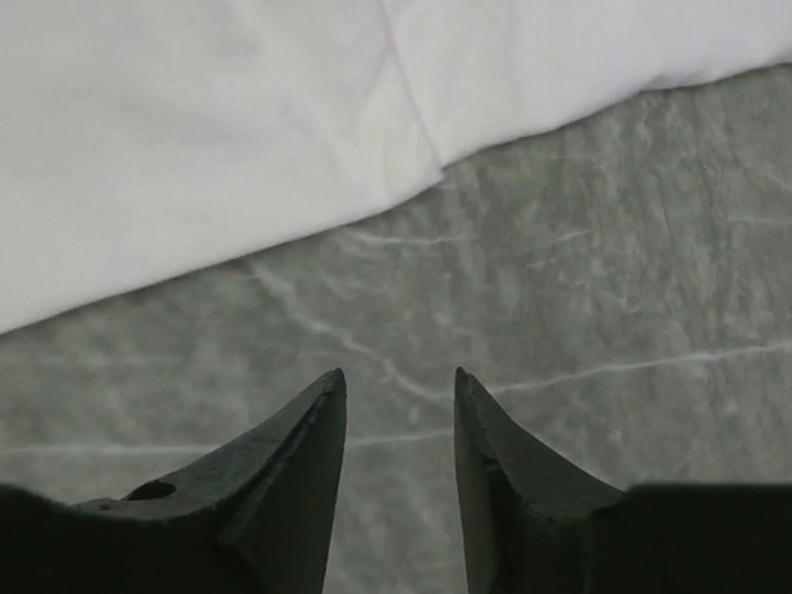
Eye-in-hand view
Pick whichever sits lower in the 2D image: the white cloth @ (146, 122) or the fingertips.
The fingertips

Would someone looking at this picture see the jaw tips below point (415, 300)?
Yes

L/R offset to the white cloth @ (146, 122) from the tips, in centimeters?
Left 9.5 cm

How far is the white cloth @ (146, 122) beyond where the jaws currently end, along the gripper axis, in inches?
4.3 in

